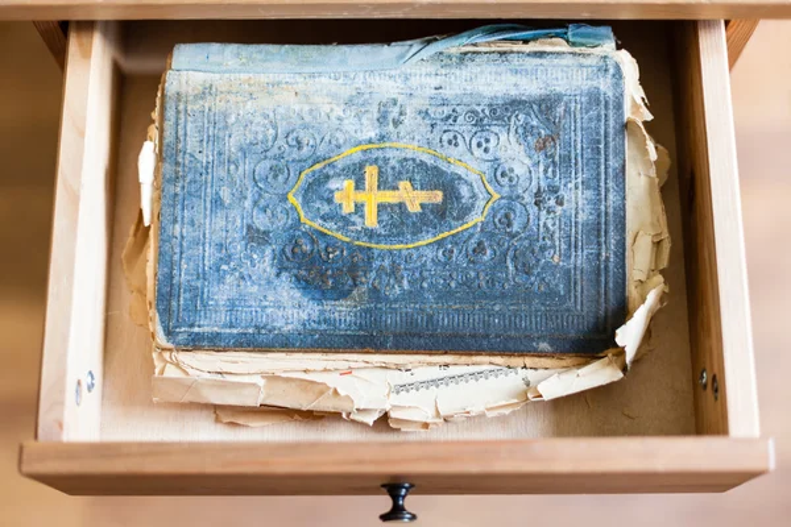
- the point at (510, 48) range from camera (cm): 90.1
- range to the wooden drawer at pixel (363, 457) (cm): 81.2
- the dusty book cover at pixel (402, 227) depth estimate (cm): 88.8
- the wooden edge of drawer at pixel (400, 463) depth value (cm): 81.1
